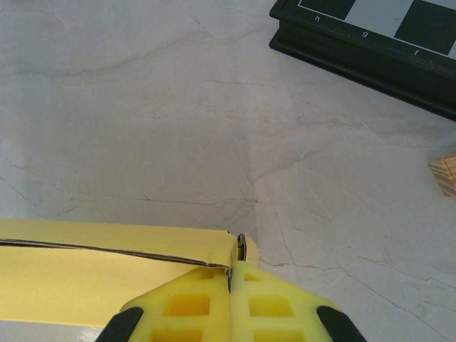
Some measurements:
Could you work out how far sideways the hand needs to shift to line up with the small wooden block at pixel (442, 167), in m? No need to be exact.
Roughly 0.17 meters to the right.

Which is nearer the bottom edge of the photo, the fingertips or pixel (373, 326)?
Pixel (373, 326) is nearer the bottom of the photo than the fingertips.

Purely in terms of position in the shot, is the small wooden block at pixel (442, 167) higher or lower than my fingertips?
In the shot, the small wooden block at pixel (442, 167) appears higher than the fingertips.

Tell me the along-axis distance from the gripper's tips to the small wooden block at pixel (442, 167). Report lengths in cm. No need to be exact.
13 centimeters or so.

